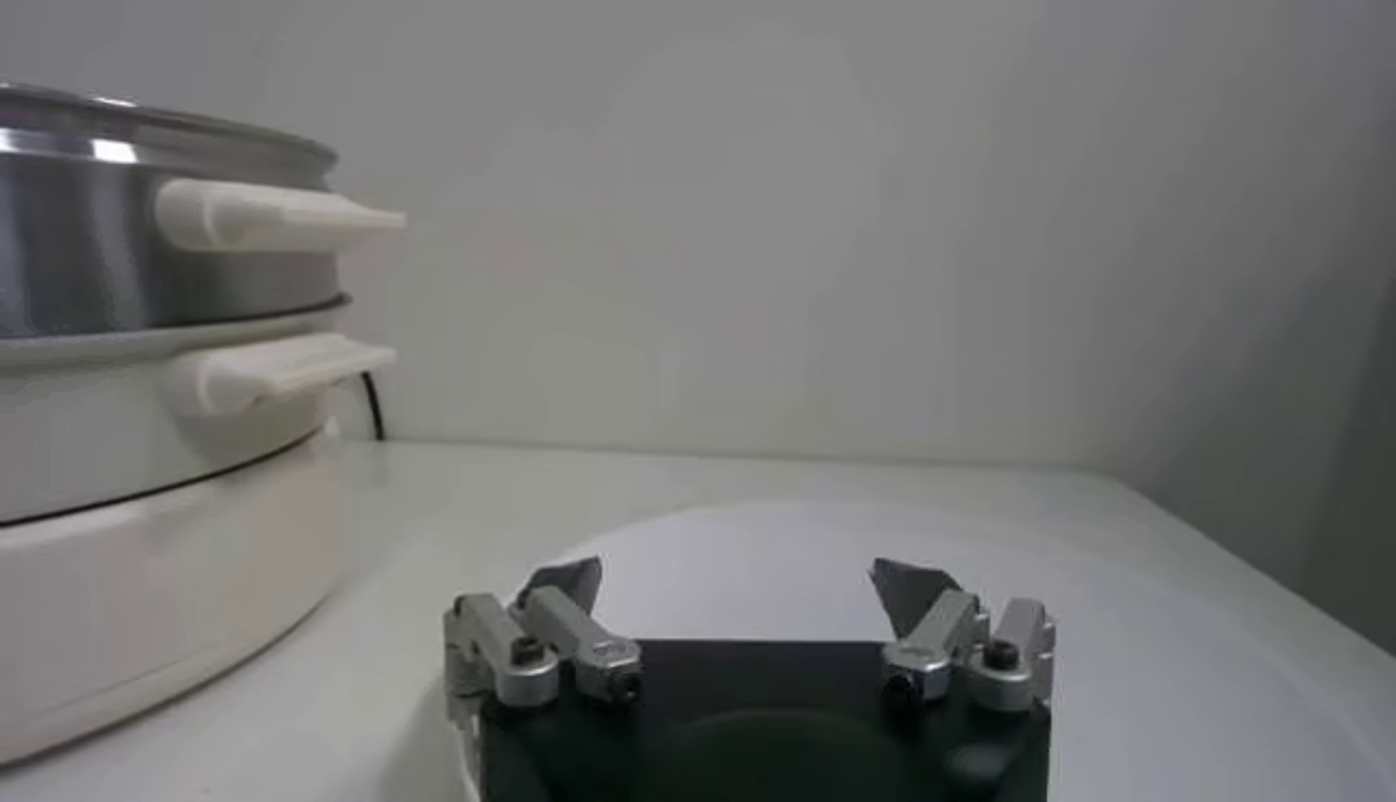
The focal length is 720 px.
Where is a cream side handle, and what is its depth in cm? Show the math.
Position in the image: (273, 221)
Endpoints: (155, 213), (403, 226)
Apparent size = sqrt((403 - 155)**2 + (226 - 213)**2) = 248 px
True size ~ 9.1 cm
Distance = focal length * true size / apparent size = 720 * 9.1 / 248 = 26.4 cm
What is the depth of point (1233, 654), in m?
0.30
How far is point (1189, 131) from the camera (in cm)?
53.0
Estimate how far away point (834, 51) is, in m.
0.54
